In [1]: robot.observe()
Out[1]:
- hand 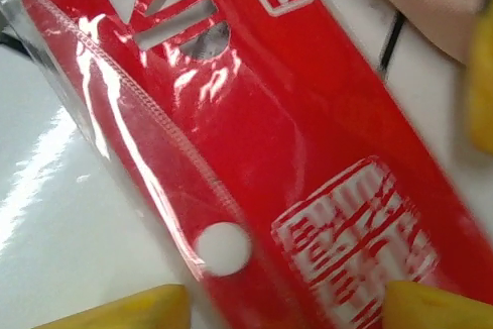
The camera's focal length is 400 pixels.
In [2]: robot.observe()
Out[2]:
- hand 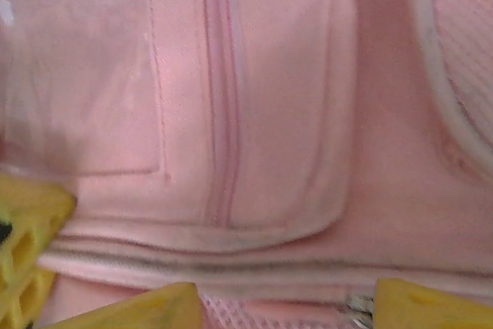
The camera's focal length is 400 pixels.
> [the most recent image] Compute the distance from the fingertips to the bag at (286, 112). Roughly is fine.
Approx. 2 inches.
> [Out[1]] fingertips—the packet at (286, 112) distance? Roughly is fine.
Approx. 2 inches.
